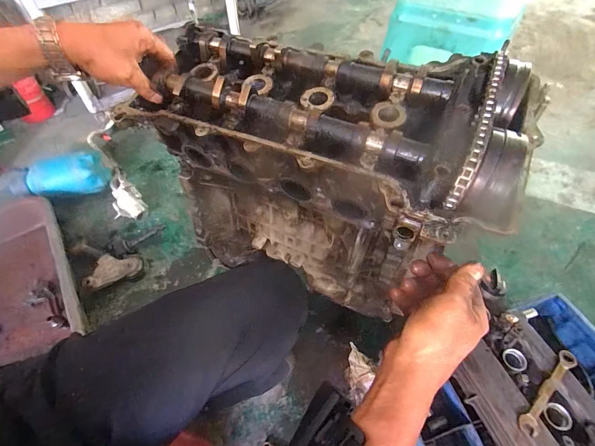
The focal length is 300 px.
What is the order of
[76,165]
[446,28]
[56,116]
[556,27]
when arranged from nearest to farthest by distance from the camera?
[446,28]
[76,165]
[56,116]
[556,27]

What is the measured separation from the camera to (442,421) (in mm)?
574

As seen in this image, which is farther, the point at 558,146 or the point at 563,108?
the point at 563,108

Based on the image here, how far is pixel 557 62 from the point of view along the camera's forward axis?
150.3cm

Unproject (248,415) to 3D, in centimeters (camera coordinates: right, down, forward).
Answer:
(-10.1, 39.7, 62.4)

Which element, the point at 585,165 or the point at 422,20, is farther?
the point at 585,165

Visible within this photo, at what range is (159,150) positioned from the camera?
3.646 ft

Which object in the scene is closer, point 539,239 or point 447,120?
point 447,120

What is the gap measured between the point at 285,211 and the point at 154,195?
26.46 inches

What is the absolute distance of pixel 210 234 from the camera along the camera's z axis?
0.652m

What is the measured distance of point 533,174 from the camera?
40.18 inches

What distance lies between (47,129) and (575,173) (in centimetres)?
195.1

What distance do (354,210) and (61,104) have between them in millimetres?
1465

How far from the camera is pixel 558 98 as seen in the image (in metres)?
1.322

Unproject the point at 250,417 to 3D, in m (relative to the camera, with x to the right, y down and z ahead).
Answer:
(-0.097, 0.400, 0.623)

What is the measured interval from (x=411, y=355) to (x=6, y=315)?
94.1 cm

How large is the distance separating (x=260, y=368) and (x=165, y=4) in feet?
5.674

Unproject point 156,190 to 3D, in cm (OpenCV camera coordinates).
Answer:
(-47.3, -11.1, 101.5)

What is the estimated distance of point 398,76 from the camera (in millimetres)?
352

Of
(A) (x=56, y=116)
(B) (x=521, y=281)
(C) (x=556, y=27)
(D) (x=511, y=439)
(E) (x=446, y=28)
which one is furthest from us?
(C) (x=556, y=27)

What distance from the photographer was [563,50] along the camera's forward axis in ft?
5.197

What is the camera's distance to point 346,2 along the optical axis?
76.24 inches

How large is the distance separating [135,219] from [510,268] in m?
1.090
